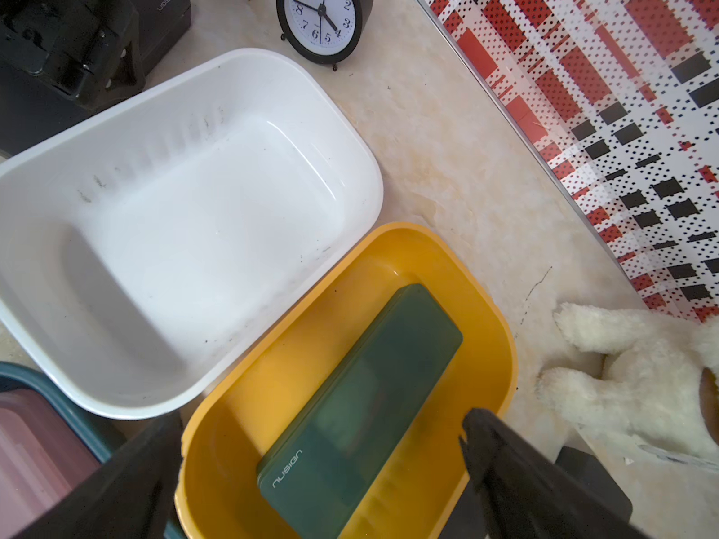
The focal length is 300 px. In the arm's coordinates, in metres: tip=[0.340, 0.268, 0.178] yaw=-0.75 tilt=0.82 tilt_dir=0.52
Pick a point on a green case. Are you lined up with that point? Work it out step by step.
Green case: pixel (318, 468)
Spot straight below the gripper: (259, 396)
Offset right in the picture: about 0.042 m
Offset up in the picture: about -0.044 m
Picture right, in the arm's axes = (cos(yaw), sin(yaw)) = (cos(-0.75), sin(-0.75)) = (0.732, -0.682)
Picture up, in the arm's axes = (-sin(yaw), cos(yaw)) = (0.682, 0.732)
Move = offset right * picture right + offset up * picture up = 0.042 * (0.732, -0.682) + (-0.044) * (0.682, 0.732) = (0.001, -0.061) m
New position = tip + move = (0.340, 0.268) + (0.001, -0.061) = (0.341, 0.207) m
Length of the move = sqrt(0.001^2 + (-0.061)^2) = 0.061 m
Lined up (within 0.02 m)? 0.061 >= 0.02, so no
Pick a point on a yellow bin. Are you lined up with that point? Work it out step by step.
Yellow bin: pixel (241, 420)
Spot straight below the gripper: (259, 396)
Offset right in the picture: about -0.013 m
Offset up in the picture: about -0.016 m
Picture right, in the arm's axes = (cos(yaw), sin(yaw)) = (cos(-0.75), sin(-0.75)) = (0.732, -0.682)
Picture up, in the arm's axes = (-sin(yaw), cos(yaw)) = (0.682, 0.732)
Move = offset right * picture right + offset up * picture up = -0.013 * (0.732, -0.682) + (-0.016) * (0.682, 0.732) = (-0.020, -0.003) m
New position = tip + move = (0.340, 0.268) + (-0.020, -0.003) = (0.320, 0.265) m
Length of the move = sqrt((-0.020)^2 + (-0.003)^2) = 0.02022 m
Lined up (within 0.02 m)? 0.02022 >= 0.02, so no
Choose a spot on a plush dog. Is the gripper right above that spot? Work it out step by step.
Plush dog: pixel (669, 395)
Spot straight below the gripper: (259, 396)
Offset right in the picture: about 0.326 m
Offset up in the picture: about 0.002 m
Picture right, in the arm's axes = (cos(yaw), sin(yaw)) = (cos(-0.75), sin(-0.75)) = (0.732, -0.682)
Picture up, in the arm's axes = (-sin(yaw), cos(yaw)) = (0.682, 0.732)
Move = offset right * picture right + offset up * picture up = 0.326 * (0.732, -0.682) + 0.002 * (0.682, 0.732) = (0.240, -0.221) m
New position = tip + move = (0.340, 0.268) + (0.240, -0.221) = (0.580, 0.047) m
Length of the move = sqrt(0.240^2 + (-0.221)^2) = 0.326 m
Lined up (within 0.02 m)? 0.326 >= 0.02, so no
